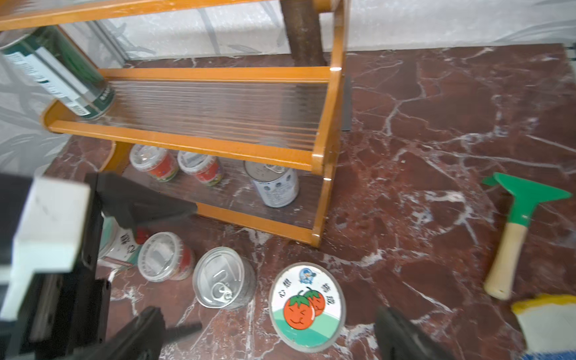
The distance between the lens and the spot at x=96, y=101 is 0.345 metres.
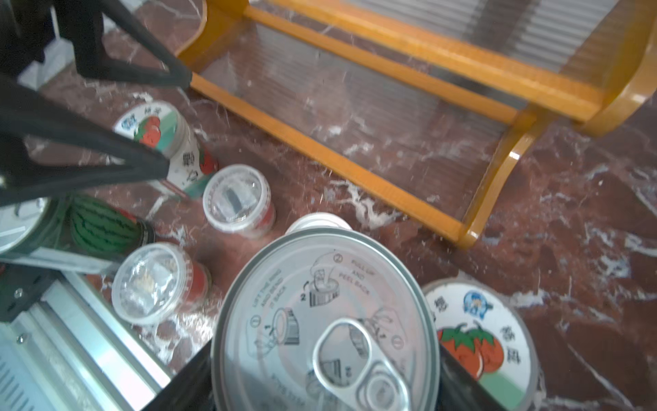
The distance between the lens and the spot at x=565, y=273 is 0.242 metres.
